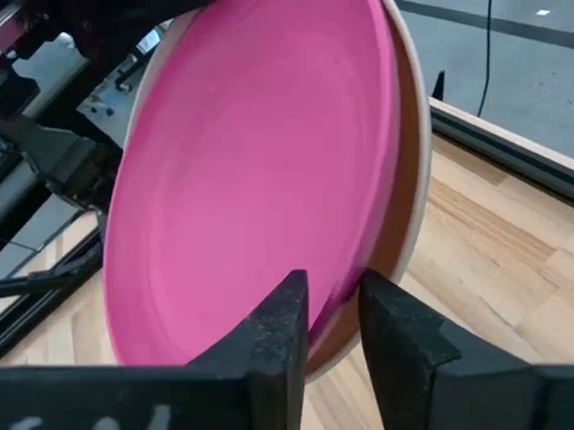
1. Quick one: pixel (134, 346) or pixel (260, 357), which is farther out from the camera?
Pixel (134, 346)
2. Tell me how far it is between pixel (52, 215) and pixel (250, 141). I need it in cm.
77.8 centimeters
3. How far is pixel (157, 339) from me, looking through this camera, in cm?
18.5 centimeters
4. How far back from the lens is pixel (278, 45), in cm?
17.1 centimeters
